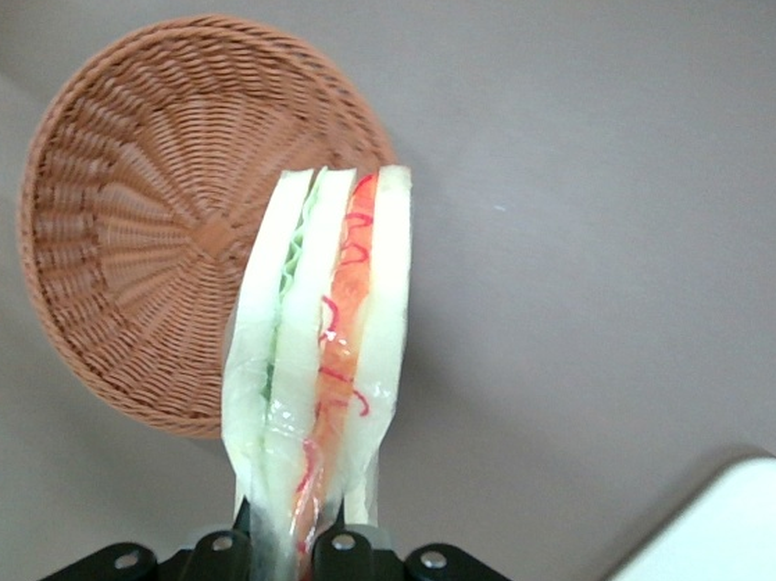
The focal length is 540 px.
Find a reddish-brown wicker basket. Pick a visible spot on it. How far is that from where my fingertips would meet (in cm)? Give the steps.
Where the fingertips would meet: at (299, 499), depth ~ 16.3 cm
Reddish-brown wicker basket: at (161, 150), depth ~ 41.8 cm
Forward = object depth - fingertip depth = 41.8 - 16.3 = 25.5 cm
Right of the fingertips ~ -12.6 cm
Down from the fingertips ~ -19.1 cm
Straight-line distance = sqrt(forward**2 + right**2 + down**2) = sqrt(25.5**2 + (-12.6)**2 + (-19.1)**2) = 34.3 cm
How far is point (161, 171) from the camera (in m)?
0.421
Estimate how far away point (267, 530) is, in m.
0.129
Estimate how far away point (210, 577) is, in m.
0.104
